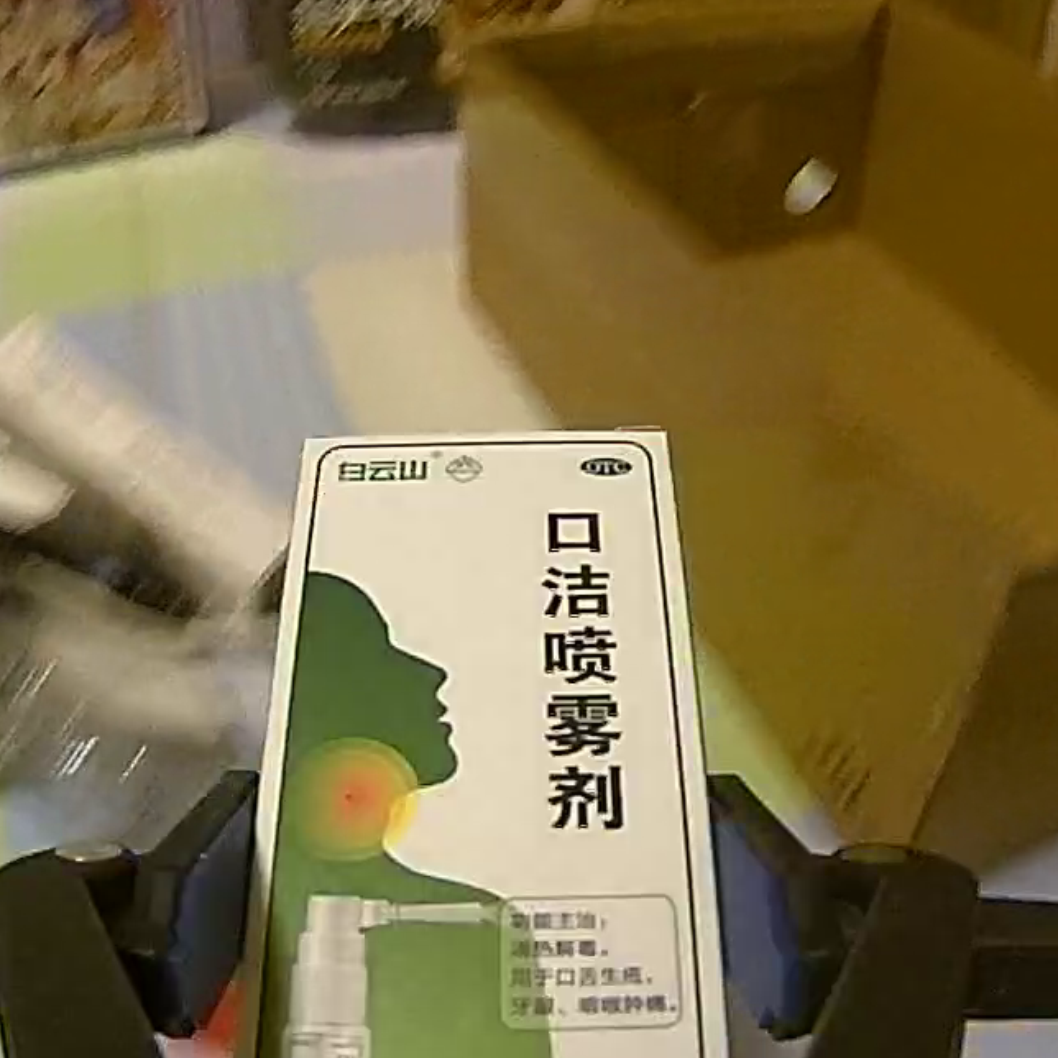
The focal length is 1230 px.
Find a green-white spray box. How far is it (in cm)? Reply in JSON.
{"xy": [487, 906], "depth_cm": 13.2}
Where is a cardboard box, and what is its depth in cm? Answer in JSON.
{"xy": [815, 239], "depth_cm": 58.6}
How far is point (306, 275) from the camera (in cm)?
56.7
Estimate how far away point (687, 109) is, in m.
0.513
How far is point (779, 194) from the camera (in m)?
0.562
